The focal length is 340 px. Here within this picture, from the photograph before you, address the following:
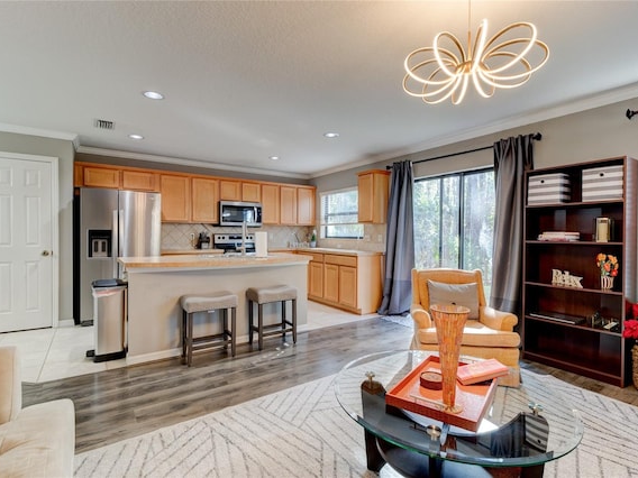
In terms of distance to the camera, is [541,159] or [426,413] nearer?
[426,413]

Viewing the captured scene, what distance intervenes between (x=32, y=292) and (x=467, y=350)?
5.25 m

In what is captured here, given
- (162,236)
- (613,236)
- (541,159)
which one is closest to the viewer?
(613,236)

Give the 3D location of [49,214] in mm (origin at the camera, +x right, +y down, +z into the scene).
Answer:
(-3540, -320, 4575)

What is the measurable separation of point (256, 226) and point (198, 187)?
1.26 metres

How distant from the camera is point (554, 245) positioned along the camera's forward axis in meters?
3.48

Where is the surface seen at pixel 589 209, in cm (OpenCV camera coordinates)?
(265, -29, 320)

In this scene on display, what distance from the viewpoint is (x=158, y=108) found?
11.8 feet

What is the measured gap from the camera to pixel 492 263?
392cm

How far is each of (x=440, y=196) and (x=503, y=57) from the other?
8.16ft

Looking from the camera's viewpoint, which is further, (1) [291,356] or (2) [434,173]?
(2) [434,173]

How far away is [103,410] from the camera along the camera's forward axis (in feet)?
8.09

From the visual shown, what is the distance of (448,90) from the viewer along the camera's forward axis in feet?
9.97

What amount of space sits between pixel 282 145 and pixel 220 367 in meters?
3.20

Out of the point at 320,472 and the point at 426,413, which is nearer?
the point at 426,413

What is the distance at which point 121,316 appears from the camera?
3.41 metres

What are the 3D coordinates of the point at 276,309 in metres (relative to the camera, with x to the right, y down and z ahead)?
(-0.53, 0.88, 4.26)

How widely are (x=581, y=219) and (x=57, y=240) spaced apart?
20.5 ft

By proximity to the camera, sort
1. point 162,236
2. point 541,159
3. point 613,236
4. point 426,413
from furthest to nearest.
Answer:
point 162,236, point 541,159, point 613,236, point 426,413

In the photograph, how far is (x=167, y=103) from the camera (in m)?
3.47

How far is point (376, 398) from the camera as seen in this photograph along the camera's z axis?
1.79 meters

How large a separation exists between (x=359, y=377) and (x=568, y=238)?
257 centimetres

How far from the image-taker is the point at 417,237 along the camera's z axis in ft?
17.0
